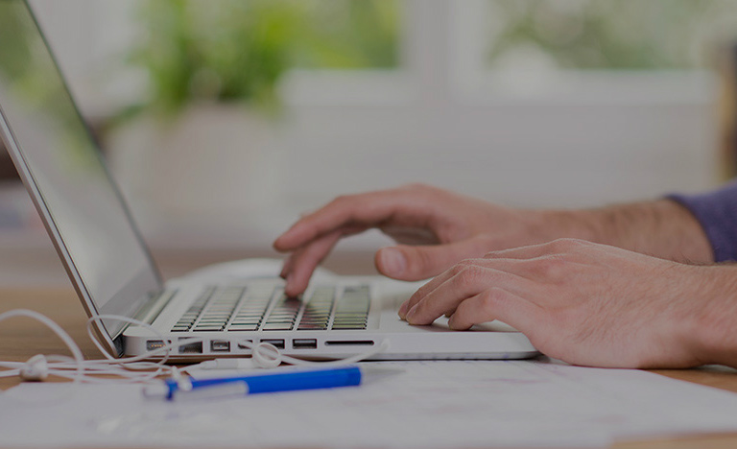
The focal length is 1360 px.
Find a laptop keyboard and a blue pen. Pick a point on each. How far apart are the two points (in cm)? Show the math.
Laptop keyboard: pixel (275, 310), depth ~ 82.8 cm
Blue pen: pixel (267, 382), depth ~ 68.2 cm
Difference in the image plane ~ 2.7 cm
Depth difference = 82.8 - 68.2 = 14.6 cm
Distance = sqrt(difference in the image plane**2 + depth difference**2) = sqrt(2.7**2 + 14.6**2) = 14.8 cm
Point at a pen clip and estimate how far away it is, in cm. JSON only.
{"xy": [210, 391], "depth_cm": 67.1}
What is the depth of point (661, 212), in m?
1.047
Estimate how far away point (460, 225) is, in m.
0.963
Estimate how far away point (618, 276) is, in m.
0.749
